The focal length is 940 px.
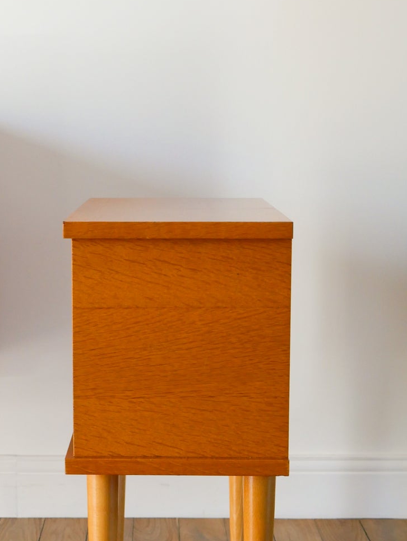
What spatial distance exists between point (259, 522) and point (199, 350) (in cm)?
25

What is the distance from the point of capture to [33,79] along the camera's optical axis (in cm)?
175

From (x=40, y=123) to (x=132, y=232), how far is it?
71 cm

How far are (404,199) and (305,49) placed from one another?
34cm

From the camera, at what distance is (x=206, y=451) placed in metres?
1.19

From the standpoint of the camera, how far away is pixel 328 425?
187cm

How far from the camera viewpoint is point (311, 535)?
1784 millimetres

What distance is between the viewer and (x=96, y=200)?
5.03 feet

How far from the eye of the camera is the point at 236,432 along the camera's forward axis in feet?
3.89

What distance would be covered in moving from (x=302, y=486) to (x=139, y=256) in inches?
34.9

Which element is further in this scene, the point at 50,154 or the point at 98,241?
the point at 50,154

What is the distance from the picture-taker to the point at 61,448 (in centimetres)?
184

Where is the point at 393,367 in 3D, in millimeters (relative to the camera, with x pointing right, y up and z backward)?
(371, -190, -1867)

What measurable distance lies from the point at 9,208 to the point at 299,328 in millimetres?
609

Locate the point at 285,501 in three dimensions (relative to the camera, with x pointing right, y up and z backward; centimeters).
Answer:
(16, -46, -186)

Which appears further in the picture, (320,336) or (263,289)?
(320,336)

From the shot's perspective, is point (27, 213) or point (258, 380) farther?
point (27, 213)

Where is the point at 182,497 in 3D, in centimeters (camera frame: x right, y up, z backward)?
(-4, -45, -185)

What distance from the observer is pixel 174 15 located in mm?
1751

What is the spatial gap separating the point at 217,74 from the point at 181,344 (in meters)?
0.76

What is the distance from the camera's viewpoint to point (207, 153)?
178 centimetres
